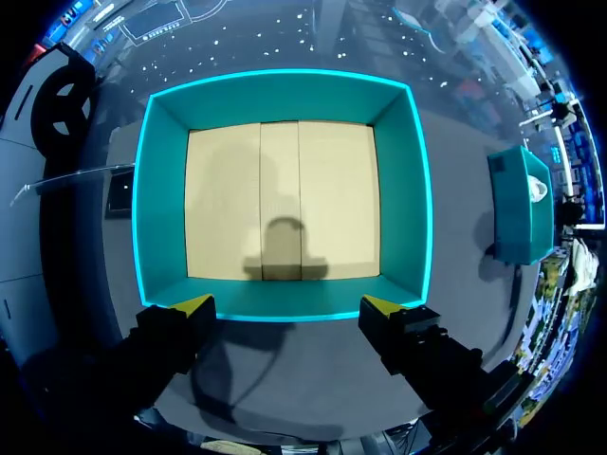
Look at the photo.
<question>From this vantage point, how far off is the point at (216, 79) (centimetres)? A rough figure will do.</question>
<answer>19</answer>
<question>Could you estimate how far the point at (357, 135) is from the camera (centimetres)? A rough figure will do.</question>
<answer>33</answer>
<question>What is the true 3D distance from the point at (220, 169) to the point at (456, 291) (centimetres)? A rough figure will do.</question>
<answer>58</answer>
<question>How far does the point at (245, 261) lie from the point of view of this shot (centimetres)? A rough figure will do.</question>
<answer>33</answer>
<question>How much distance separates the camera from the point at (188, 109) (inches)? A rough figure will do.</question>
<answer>10</answer>
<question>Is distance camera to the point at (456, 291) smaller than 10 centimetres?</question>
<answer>No.</answer>
